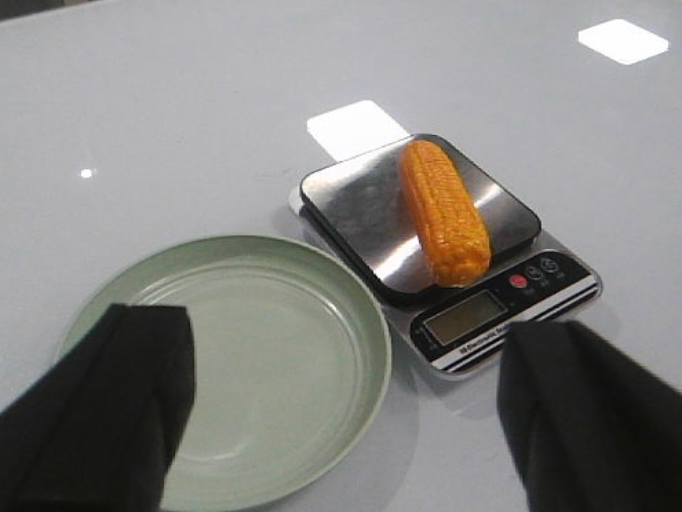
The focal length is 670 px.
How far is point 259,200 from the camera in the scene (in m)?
0.55

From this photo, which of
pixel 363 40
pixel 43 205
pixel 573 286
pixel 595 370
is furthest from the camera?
pixel 363 40

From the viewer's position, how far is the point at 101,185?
557 mm

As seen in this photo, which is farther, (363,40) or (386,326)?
(363,40)

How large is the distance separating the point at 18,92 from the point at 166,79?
0.452 feet

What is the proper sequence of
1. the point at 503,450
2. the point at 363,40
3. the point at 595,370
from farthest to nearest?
the point at 363,40 > the point at 503,450 > the point at 595,370

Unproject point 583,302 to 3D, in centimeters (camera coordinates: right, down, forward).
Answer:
(16.0, 3.0, 44.9)

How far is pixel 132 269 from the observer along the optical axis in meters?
0.45

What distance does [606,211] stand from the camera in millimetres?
545

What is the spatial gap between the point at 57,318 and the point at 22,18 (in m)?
0.46

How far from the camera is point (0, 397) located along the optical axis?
0.42m

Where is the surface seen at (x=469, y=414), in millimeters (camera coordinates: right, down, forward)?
(77, 95, 414)

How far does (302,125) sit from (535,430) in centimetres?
54.8

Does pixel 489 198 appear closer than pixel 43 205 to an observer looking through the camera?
Yes

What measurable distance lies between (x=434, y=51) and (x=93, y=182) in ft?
1.26

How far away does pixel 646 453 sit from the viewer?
0.267 ft

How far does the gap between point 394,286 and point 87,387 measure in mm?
348

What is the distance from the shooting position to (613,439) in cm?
8.5

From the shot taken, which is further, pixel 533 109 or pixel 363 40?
pixel 363 40

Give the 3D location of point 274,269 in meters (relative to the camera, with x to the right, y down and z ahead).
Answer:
(-0.046, 0.009, 0.476)

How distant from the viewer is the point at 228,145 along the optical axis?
1.961 feet

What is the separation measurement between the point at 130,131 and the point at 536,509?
1.899ft

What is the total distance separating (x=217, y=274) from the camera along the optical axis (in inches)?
18.67
